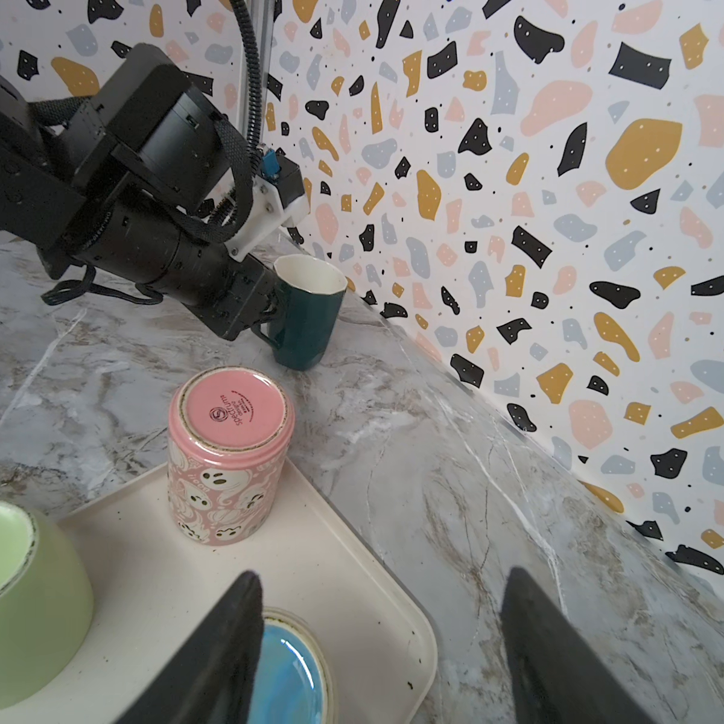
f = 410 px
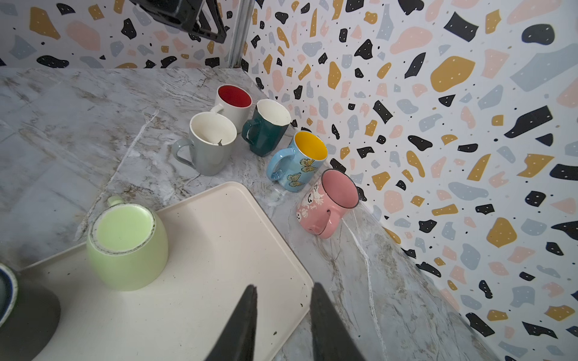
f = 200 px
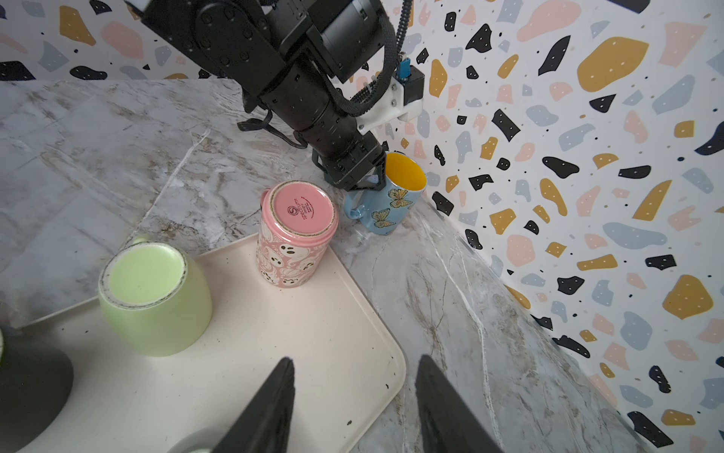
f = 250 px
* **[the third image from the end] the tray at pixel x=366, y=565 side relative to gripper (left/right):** left
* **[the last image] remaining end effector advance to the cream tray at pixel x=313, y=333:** 0.17 meters
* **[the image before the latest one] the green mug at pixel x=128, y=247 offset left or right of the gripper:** left 0.16 meters
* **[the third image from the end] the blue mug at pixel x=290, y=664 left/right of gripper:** left
